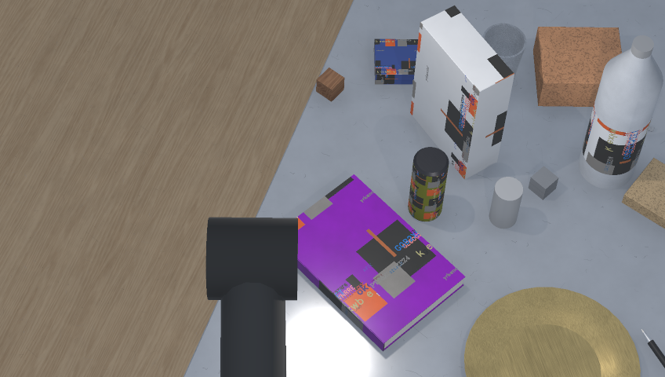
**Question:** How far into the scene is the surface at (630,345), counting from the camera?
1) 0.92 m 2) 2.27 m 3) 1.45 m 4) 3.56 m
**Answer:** 2

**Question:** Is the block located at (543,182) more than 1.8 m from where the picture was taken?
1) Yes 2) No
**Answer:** 1

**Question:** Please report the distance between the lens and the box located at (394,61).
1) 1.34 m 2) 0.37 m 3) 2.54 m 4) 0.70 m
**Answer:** 3

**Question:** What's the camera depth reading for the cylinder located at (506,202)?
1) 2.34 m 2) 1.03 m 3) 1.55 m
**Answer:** 1

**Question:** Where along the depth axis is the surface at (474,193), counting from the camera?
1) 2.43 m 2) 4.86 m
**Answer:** 1

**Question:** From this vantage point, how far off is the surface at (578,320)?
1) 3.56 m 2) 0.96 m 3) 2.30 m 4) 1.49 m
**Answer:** 3

